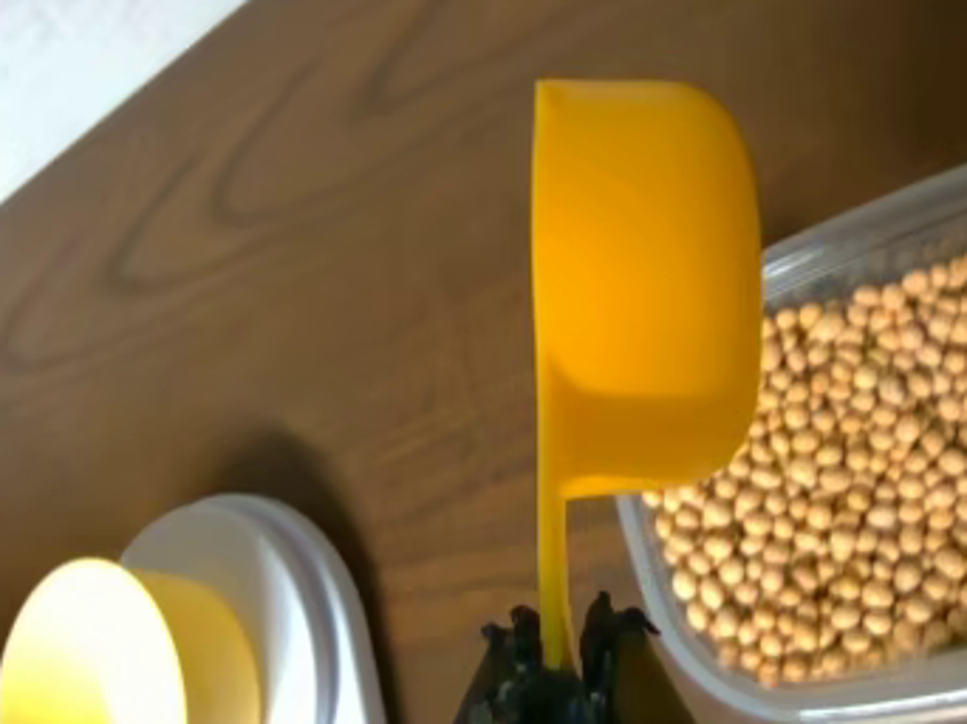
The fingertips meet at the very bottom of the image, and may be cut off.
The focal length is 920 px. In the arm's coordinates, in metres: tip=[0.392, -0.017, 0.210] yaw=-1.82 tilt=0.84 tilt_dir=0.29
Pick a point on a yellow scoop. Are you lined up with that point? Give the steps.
Yellow scoop: pixel (643, 173)
Where the gripper would land if lowered vertically: (858, 659)
Gap right in the image ≈ 0.013 m (measured parallel to the ground, though from here the point appears left of the landing spot)
Gap up in the image ≈ 0.057 m
Image right, in the arm's axes = (cos(yaw), sin(yaw)) = (cos(-1.82), sin(-1.82)) = (-0.247, -0.969)
Image up, in the arm's axes = (-sin(yaw), cos(yaw)) = (0.969, -0.247)
Move = gap right × image right + gap up × image up = 0.013 × (-0.247, -0.969) + 0.057 × (0.969, -0.247) = (0.052, -0.027) m
Goal = tip + move = (0.392, -0.017) + (0.052, -0.027) = (0.444, -0.044) m
Distance to move = √(0.052² + (-0.027)²) = 0.059 m
Lined up (within 0.02 m)? 0.059 ≥ 0.02, so no
